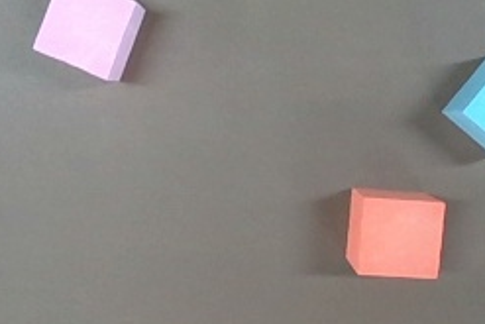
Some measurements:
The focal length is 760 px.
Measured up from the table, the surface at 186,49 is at 0.0 cm.
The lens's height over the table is 63.4 cm.
